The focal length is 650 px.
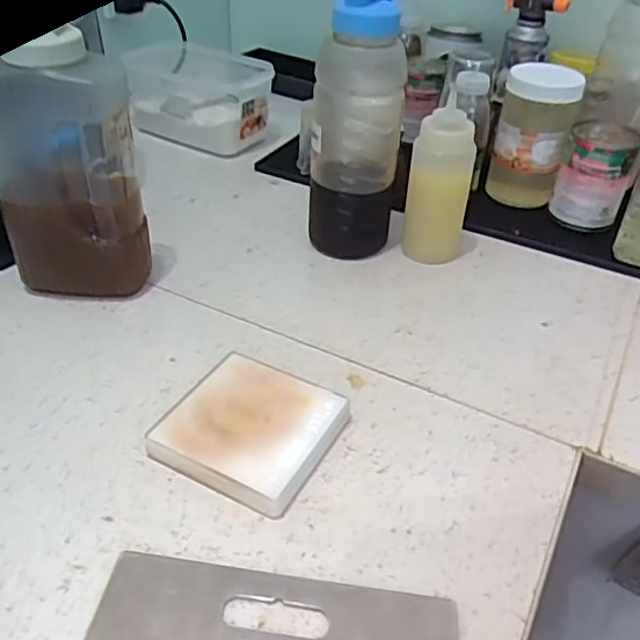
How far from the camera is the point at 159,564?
440 millimetres

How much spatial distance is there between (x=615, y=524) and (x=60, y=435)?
0.489m

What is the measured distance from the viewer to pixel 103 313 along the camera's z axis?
646 mm

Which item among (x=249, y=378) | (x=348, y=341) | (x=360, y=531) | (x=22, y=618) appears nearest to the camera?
(x=22, y=618)

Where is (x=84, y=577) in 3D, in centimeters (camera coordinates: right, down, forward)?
(-15.7, 17.1, 43.1)

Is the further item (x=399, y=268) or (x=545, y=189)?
(x=545, y=189)

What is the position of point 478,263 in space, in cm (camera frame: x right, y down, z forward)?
(18.1, -6.4, 74.1)

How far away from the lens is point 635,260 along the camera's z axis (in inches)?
29.03

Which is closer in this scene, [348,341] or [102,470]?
[102,470]

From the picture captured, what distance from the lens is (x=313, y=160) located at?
68.4 centimetres

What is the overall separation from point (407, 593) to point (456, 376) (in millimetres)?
225

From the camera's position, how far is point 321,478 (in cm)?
50.6

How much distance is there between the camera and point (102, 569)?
437 millimetres

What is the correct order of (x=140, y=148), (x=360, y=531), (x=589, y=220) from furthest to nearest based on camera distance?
1. (x=140, y=148)
2. (x=589, y=220)
3. (x=360, y=531)

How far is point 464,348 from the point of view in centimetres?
62.9

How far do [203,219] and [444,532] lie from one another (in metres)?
0.484

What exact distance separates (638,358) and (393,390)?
246mm

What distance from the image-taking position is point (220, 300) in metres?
0.674

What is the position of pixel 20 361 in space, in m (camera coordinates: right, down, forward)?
(-0.271, 0.037, 0.588)

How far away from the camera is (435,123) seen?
66.1cm

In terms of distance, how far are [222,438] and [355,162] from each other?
0.323 metres

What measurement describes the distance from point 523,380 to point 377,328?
147mm

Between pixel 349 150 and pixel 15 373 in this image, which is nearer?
pixel 15 373
